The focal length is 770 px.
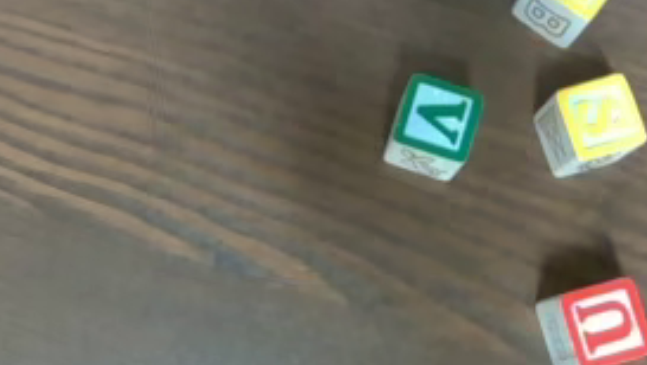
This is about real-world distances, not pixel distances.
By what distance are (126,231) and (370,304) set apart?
0.106 meters

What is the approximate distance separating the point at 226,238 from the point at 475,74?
0.424 ft

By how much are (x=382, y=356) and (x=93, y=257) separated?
0.127 meters

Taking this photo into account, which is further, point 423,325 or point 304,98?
point 304,98

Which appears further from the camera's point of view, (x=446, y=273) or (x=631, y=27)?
(x=631, y=27)

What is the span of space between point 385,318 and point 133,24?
0.167m

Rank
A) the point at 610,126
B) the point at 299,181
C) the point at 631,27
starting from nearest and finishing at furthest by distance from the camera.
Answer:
the point at 610,126, the point at 299,181, the point at 631,27

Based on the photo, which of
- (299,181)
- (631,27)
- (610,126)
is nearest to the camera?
(610,126)

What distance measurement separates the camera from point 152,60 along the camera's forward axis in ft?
1.110

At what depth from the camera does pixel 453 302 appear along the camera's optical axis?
31.9cm

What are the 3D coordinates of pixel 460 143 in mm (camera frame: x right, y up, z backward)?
(53, 15, -303)

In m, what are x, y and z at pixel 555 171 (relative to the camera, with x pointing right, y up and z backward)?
(0.098, 0.004, -0.329)

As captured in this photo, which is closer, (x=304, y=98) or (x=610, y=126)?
(x=610, y=126)

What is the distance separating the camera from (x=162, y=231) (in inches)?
12.62

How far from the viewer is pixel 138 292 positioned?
1.031 feet

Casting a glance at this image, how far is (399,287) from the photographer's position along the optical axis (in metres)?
0.319

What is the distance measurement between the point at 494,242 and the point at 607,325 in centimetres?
5.8

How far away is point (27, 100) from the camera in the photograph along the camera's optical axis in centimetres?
33.2

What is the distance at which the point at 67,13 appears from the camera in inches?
13.45

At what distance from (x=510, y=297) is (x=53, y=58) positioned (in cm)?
22.1

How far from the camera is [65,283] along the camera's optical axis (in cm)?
31.4

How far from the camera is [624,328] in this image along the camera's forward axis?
28.9cm

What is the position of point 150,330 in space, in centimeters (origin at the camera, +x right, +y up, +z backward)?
(-7.1, -6.1, -31.1)
